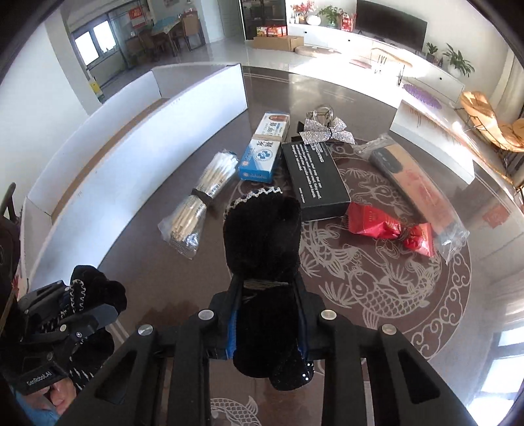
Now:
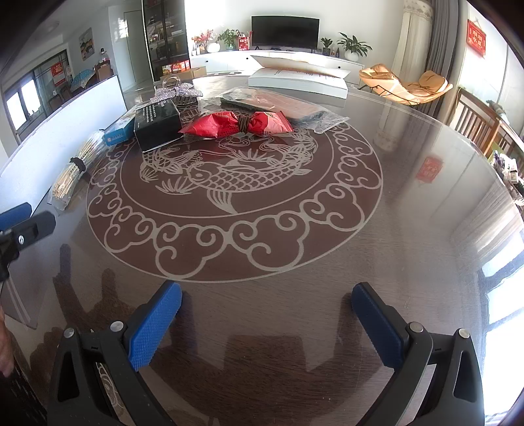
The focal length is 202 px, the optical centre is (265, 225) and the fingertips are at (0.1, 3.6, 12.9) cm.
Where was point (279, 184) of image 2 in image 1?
[408, 315]
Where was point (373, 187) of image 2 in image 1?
[455, 323]
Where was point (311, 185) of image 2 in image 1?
[424, 319]
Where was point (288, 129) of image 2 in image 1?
[431, 253]
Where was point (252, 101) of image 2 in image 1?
[404, 180]
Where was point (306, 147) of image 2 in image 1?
[433, 273]
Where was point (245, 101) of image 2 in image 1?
[398, 177]
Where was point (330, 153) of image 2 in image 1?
[446, 282]
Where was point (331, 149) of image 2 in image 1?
[447, 277]
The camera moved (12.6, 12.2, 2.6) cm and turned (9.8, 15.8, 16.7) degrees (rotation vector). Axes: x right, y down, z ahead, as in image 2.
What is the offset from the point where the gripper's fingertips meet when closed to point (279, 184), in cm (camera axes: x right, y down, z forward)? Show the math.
Same point in image 1: (408, 315)
Lens distortion: too large to triangulate
Depth ≈ 16.7 cm
Right of the camera = (x - centre x) · depth / focal length = (279 - 265) · 16.7 / 202 = 1.2 cm
Down from the camera = (y - centre y) · depth / focal length = (184 - 225) · 16.7 / 202 = -3.4 cm
From the fingertips = (right, down, depth) - fingertips = (1.2, -3.4, 16.7) - (0.1, 3.6, 12.9) = (1.1, -7.0, 3.8) cm
If I closed now, would that point be between the fingertips? no
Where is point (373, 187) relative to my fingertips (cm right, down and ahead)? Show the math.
Same point in image 1: (455, 323)
Lens distortion: too large to triangulate
Depth ≈ 16.8 cm
Right of the camera ≈ 10.2 cm
Down from the camera ≈ -3.6 cm
From the fingertips = (right, down, depth) - fingertips = (10.2, -3.6, 16.8) - (0.1, 3.6, 12.9) = (10.1, -7.2, 3.9) cm
If I closed now, would that point be between the fingertips? no
